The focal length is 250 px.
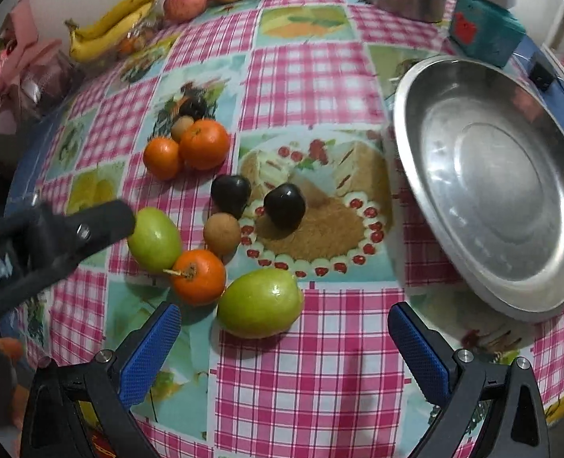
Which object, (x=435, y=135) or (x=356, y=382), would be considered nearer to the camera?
(x=356, y=382)

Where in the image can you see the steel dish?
(495, 198)

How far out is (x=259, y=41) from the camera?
0.22m

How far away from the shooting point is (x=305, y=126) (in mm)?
182

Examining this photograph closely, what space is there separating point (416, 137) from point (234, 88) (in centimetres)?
17.2

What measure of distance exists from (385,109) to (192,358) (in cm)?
24.6

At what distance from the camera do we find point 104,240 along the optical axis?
8.1cm

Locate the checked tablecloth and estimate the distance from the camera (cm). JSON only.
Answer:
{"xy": [284, 377], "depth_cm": 13.4}

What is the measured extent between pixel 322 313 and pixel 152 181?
0.18 meters

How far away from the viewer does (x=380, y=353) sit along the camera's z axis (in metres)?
0.13

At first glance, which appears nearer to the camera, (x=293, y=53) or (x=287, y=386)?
(x=287, y=386)

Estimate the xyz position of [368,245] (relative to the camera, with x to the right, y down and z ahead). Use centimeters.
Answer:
(5.7, 1.1, 15.2)

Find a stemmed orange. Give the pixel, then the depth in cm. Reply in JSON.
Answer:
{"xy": [199, 276], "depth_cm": 13.8}

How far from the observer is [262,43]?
221mm

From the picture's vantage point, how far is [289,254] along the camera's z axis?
160 millimetres

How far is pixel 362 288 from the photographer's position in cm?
14.6

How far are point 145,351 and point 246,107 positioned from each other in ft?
0.66

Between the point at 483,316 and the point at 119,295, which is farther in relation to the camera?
the point at 119,295

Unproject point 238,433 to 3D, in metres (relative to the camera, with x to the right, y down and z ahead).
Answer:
(-0.030, 0.139, 0.121)

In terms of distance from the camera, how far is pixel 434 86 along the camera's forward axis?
0.504ft

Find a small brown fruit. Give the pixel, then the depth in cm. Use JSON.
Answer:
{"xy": [221, 234], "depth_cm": 14.9}
